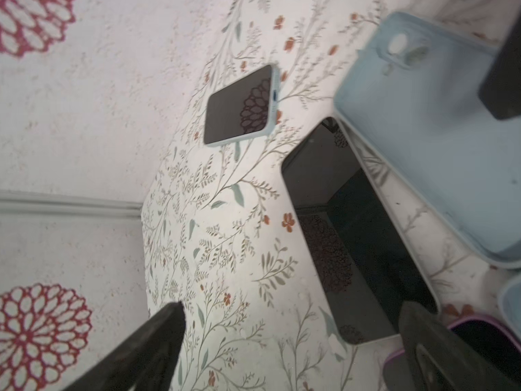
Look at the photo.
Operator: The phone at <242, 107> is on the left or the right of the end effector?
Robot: The phone at <242, 107>? left.
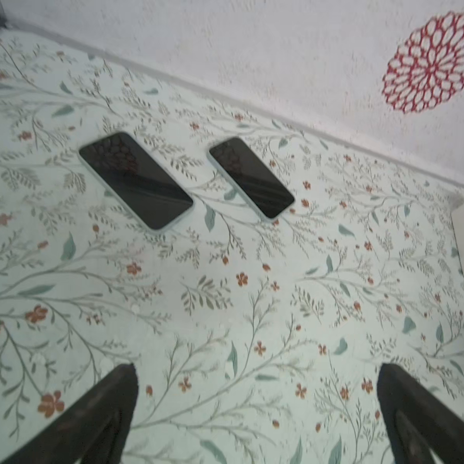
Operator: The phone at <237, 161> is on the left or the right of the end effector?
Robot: The phone at <237, 161>? left.
